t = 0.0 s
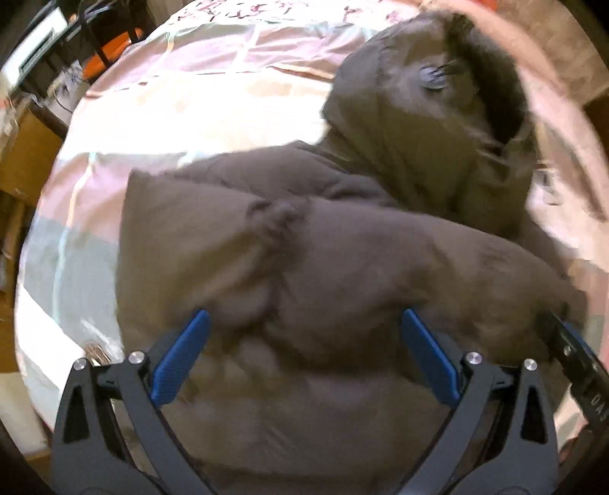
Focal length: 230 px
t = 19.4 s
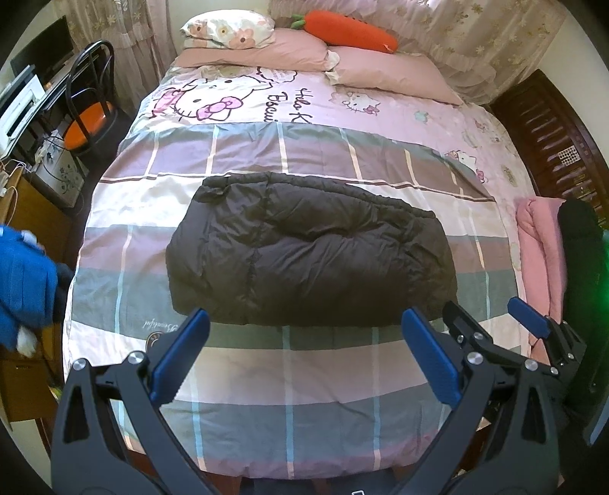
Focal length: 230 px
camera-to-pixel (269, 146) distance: 62 cm
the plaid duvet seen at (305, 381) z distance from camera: 45 cm
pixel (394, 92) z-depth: 83 cm
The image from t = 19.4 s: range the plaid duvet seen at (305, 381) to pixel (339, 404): 10 cm
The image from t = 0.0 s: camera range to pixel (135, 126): 26 cm
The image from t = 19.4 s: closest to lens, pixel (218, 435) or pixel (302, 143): pixel (218, 435)
